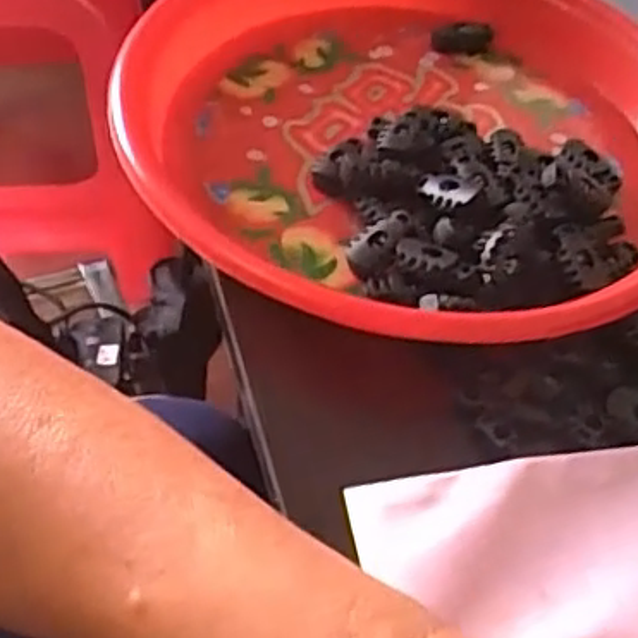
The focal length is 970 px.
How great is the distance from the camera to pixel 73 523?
22.9 centimetres

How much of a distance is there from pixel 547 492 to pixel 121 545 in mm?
141

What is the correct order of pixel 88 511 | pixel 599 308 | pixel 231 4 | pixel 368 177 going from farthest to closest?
1. pixel 231 4
2. pixel 368 177
3. pixel 599 308
4. pixel 88 511

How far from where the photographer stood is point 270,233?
0.365 metres

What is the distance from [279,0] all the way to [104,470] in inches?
11.42

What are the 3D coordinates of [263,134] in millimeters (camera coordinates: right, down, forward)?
(-23, -77, 406)

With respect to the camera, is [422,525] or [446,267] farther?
[446,267]

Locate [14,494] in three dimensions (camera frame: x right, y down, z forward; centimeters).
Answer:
(-7.4, 4.3, 23.3)

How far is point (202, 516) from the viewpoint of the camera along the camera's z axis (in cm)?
23.1

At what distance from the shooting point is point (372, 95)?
427 millimetres

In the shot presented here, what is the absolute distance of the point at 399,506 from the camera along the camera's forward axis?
0.293 metres

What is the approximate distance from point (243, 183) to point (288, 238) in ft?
0.113

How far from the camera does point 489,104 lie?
1.428 feet

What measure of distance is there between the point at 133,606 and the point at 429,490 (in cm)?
10.9

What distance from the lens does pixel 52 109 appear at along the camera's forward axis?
1661 millimetres

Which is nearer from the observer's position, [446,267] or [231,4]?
[446,267]

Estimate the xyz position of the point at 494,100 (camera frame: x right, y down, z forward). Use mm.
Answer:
(78, -97, 435)

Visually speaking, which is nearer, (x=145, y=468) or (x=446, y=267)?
(x=145, y=468)

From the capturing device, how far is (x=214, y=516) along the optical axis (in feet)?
0.761

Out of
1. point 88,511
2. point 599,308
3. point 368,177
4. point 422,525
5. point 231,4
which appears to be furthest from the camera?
point 231,4

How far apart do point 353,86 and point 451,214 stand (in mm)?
102

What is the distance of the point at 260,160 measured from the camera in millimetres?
391

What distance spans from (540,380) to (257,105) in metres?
0.177
